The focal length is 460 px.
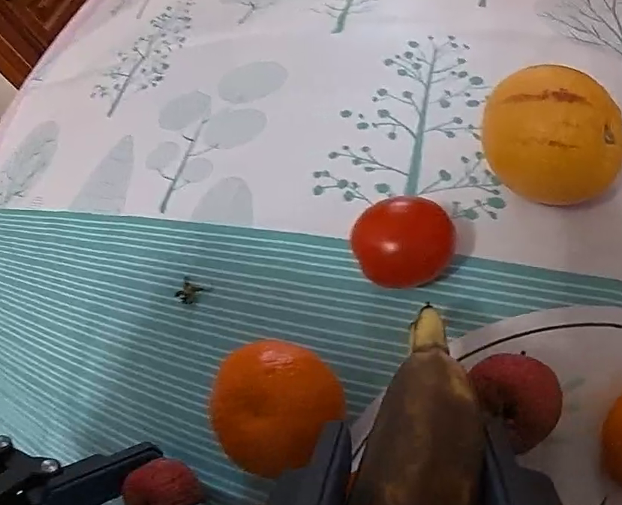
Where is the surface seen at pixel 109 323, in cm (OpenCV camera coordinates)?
(-10.5, 3.2, 21.7)

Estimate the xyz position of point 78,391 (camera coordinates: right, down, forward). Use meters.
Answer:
(-0.124, 0.065, 0.209)

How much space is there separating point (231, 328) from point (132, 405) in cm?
6.3

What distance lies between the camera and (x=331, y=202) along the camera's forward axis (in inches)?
7.79

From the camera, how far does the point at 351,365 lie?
165 mm

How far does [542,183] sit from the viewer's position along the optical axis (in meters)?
0.139

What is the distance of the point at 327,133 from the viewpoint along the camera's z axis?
0.709 feet

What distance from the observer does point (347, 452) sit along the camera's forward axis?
4.14 inches

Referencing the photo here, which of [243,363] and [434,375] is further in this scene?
[243,363]

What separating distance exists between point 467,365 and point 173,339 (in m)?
0.127

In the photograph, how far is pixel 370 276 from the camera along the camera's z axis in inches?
6.31

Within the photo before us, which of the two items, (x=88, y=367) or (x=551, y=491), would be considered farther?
(x=88, y=367)

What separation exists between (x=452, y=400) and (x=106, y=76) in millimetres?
359

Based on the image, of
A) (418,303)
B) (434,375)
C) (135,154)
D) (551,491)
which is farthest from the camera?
(135,154)

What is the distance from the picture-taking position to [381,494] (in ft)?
0.295

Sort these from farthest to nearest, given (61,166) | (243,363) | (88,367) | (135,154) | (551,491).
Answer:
(61,166) > (135,154) > (88,367) > (243,363) > (551,491)

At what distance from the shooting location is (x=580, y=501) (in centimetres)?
11.5

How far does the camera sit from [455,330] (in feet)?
0.514

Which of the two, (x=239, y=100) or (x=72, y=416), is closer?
(x=72, y=416)

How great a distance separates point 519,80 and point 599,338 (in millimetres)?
96

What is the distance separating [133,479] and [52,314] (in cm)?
13.3

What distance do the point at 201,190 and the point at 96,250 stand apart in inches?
2.91

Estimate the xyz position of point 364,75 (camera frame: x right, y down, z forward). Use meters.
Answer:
(0.024, -0.093, 0.227)
